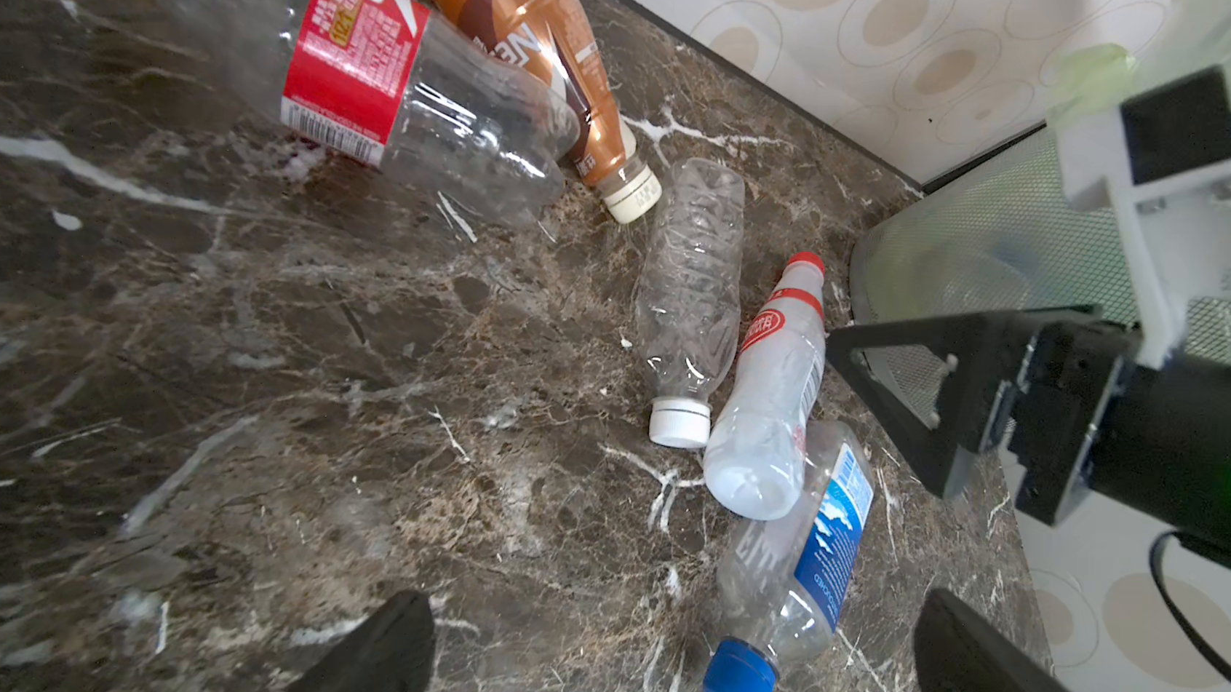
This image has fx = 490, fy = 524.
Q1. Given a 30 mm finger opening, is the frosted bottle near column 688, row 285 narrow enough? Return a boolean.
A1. false

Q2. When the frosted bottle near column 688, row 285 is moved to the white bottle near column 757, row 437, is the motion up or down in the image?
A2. down

